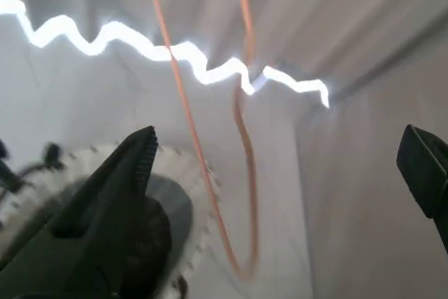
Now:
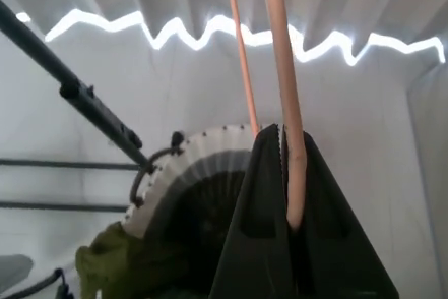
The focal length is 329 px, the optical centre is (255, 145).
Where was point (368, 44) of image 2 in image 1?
[262, 76]
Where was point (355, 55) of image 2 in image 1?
[252, 84]
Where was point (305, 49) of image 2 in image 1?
[207, 69]
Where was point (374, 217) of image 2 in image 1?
[260, 244]
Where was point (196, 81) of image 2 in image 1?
[83, 90]
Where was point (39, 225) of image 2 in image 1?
out of view
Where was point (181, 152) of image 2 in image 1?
[60, 167]
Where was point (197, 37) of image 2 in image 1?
[90, 41]
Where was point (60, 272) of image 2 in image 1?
out of view
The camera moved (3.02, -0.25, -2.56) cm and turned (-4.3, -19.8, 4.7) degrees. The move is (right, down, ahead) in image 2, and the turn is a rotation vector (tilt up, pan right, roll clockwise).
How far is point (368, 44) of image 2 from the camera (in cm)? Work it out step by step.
Match in image 1: (262, 76)
Lens distortion: small
Without the rotation = (262, 76) rotated by (4.3, 19.8, -4.7) degrees = (375, 38)
Parallax in x = 375 - 368 = 7 px, too small to triangulate
Depth by eye ≈ 129.0 cm
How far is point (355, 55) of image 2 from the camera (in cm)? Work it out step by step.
Match in image 1: (252, 84)
Lens distortion: small
Without the rotation = (252, 84) rotated by (4.3, 19.8, -4.7) degrees = (364, 49)
Parallax in x = 364 - 355 = 9 px, too small to triangulate
Depth by eye ≈ 129.3 cm
